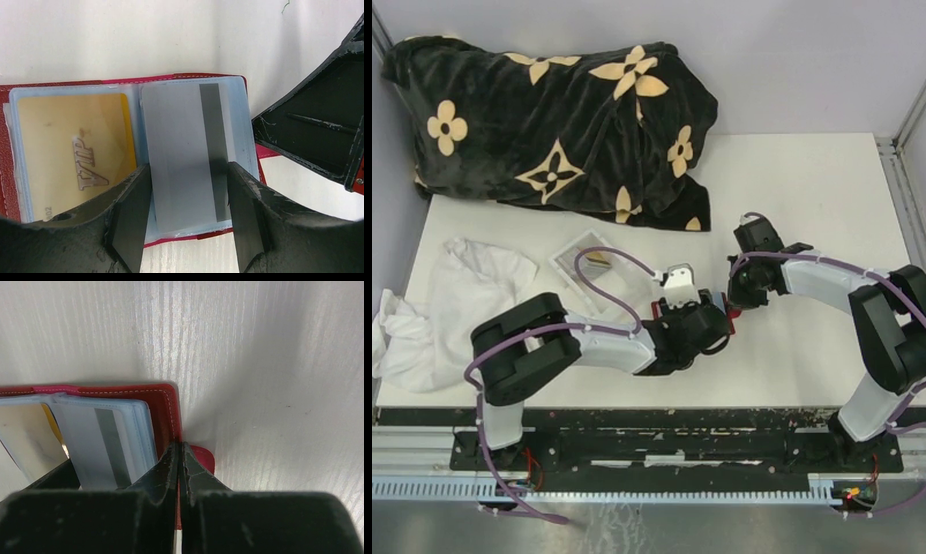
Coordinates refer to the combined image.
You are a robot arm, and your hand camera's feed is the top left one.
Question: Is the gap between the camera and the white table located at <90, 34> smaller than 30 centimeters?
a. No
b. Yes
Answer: b

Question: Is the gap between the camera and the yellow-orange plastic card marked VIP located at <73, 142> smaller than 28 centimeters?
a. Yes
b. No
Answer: a

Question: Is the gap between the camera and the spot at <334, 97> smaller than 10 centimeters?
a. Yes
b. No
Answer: b

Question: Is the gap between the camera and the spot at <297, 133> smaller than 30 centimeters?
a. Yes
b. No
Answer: a

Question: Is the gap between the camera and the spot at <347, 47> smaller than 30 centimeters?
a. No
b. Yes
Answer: b

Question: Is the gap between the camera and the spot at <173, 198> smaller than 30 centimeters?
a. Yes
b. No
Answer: a

